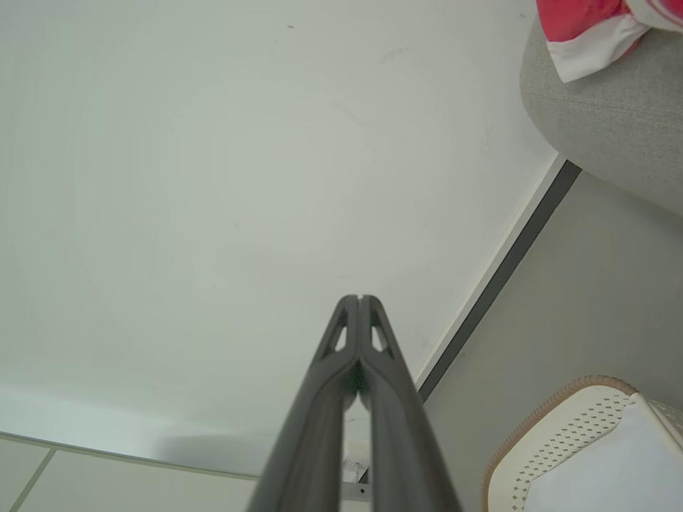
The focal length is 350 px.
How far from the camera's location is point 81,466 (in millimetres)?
728

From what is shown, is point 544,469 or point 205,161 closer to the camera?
point 544,469

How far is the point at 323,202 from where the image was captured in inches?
27.30

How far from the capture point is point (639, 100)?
22.0 cm

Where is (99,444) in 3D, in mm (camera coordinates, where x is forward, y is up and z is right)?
(958, -529, -679)

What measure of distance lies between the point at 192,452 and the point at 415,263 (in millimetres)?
928

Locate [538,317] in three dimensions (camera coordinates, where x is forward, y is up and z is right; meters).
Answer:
(0.665, -0.122, 0.392)

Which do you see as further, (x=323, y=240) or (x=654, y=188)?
(x=323, y=240)

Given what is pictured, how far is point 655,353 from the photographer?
43.6cm

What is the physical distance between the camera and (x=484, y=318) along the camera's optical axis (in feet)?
2.715

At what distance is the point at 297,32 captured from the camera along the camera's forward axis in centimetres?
56.3

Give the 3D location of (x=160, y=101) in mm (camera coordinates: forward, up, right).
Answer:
(608, 254, -298)

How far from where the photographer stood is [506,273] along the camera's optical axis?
2.517 ft

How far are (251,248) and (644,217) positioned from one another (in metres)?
0.700

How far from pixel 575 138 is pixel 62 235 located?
0.868 meters

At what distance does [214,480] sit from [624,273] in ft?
3.325

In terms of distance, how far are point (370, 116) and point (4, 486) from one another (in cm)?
99.7

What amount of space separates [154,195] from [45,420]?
2.554ft

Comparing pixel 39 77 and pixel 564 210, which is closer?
pixel 39 77

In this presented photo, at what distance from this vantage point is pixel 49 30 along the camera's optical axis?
555mm

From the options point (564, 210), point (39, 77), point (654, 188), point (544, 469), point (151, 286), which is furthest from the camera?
point (151, 286)

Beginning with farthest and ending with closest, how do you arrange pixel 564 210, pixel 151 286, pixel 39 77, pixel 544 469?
pixel 151 286 → pixel 564 210 → pixel 39 77 → pixel 544 469

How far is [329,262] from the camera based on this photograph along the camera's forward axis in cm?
75.6
